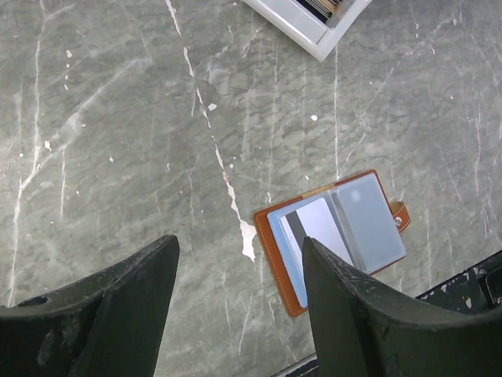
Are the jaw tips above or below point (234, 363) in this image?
above
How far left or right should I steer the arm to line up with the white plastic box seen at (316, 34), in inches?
right by 2.4 in
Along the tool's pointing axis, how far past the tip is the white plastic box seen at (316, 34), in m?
0.278 m
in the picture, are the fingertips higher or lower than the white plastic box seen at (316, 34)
lower
